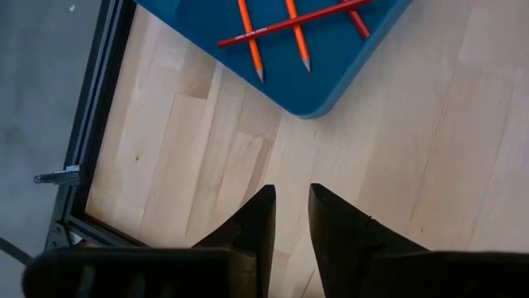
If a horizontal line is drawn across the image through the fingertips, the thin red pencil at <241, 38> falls above it.
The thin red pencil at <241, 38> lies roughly 9 inches from the fingertips.
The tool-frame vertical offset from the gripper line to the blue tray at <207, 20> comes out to 4 inches up.
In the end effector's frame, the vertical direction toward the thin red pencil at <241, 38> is up.
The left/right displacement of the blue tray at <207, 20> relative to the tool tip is 3 inches to the left.
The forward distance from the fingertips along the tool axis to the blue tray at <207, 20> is 10 inches.
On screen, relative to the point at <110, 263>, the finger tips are higher.
